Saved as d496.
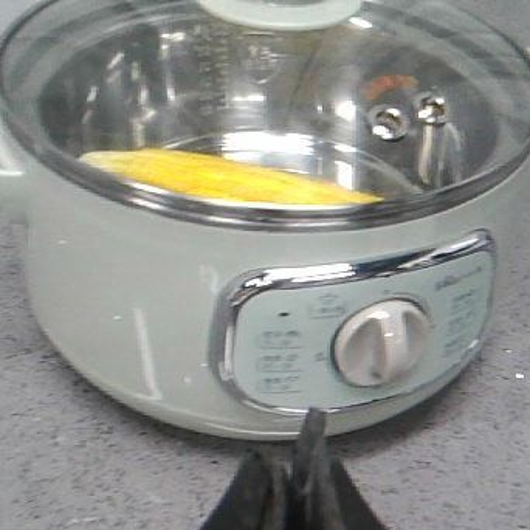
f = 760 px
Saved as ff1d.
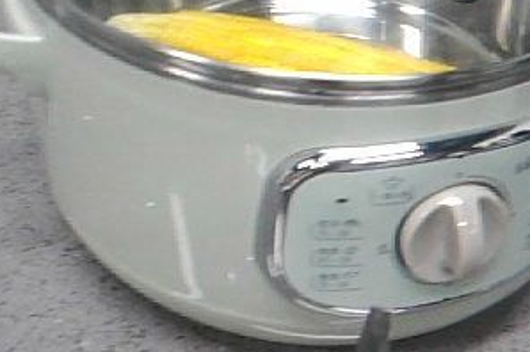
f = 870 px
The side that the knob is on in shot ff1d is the right.
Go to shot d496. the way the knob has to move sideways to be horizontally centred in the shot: left.
